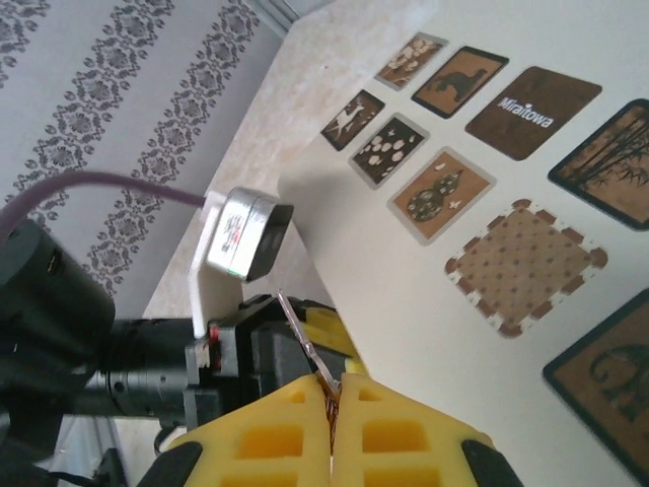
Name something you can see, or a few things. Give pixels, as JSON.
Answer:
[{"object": "key", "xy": [302, 340]}]

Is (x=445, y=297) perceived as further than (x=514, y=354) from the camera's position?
Yes

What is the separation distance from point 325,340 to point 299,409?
0.388ft

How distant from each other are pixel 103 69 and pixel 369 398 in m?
0.722

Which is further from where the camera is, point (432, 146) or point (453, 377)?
point (432, 146)

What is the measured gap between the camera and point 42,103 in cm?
58.8

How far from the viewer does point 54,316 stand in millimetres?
175

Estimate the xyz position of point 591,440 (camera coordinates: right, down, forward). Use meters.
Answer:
(0.073, 0.052, 0.107)

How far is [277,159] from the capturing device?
1.736ft

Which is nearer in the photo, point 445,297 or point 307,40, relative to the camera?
point 445,297

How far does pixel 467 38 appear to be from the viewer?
0.216m

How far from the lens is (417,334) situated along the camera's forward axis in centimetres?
15.5

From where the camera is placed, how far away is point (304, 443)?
0.065m

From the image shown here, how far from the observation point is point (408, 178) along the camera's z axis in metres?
0.196

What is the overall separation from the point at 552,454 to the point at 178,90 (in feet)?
2.431

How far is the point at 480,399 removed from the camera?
131 mm

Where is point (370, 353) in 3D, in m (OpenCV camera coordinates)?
(0.019, 0.044, 0.167)

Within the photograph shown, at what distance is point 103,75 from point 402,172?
0.622 meters
